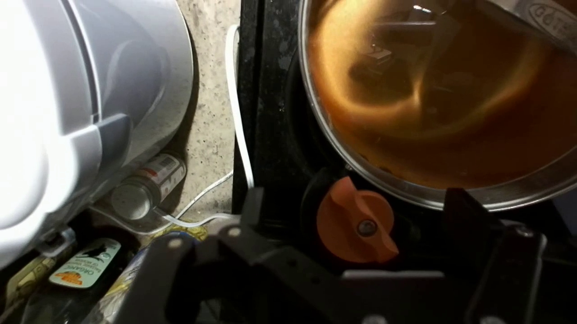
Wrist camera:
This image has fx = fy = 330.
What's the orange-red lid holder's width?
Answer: approximately 6.0 cm
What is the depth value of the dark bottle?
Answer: approximately 36.8 cm
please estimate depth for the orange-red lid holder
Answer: approximately 21.6 cm
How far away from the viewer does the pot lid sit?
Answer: approximately 33.5 cm
